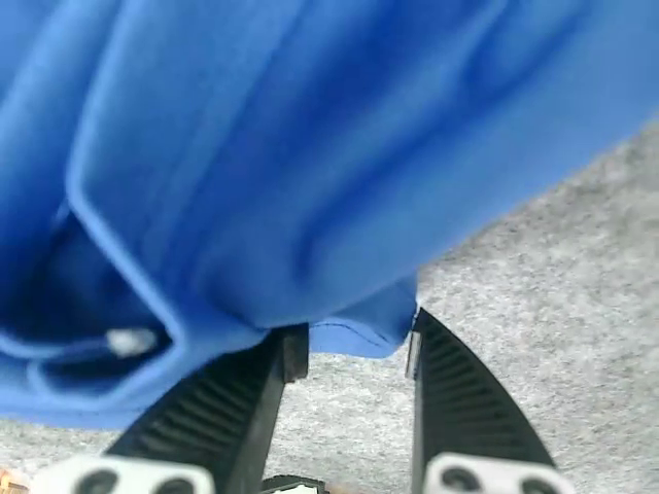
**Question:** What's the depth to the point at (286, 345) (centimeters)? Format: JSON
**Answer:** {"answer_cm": 12.0}

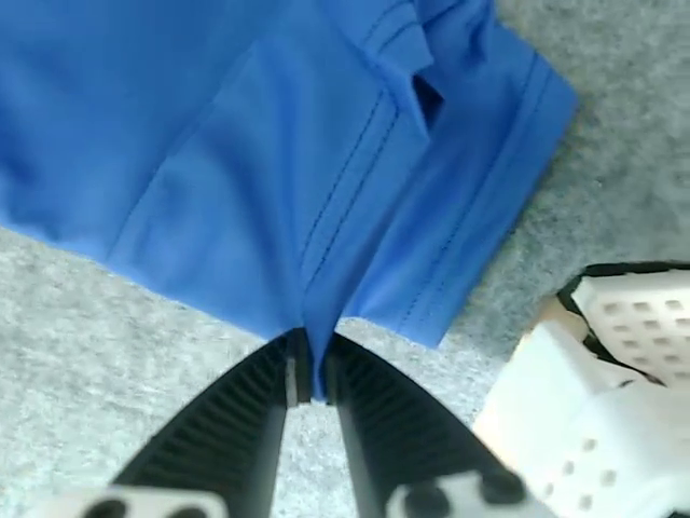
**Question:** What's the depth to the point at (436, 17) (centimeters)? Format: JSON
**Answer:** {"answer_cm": 15.2}

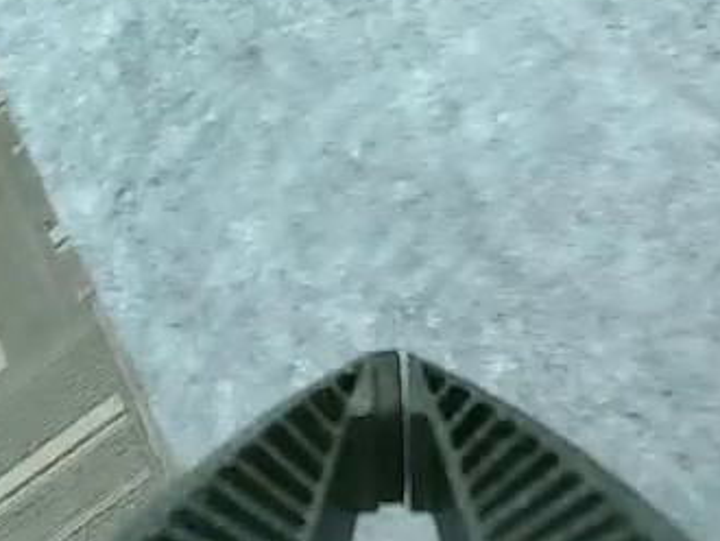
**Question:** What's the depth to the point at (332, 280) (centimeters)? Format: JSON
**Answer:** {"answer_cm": 25.3}

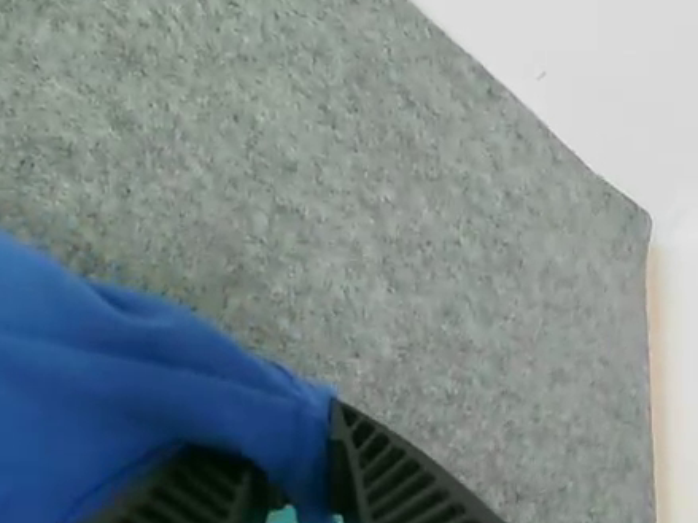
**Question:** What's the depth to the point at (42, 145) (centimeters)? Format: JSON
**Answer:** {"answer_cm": 23.8}

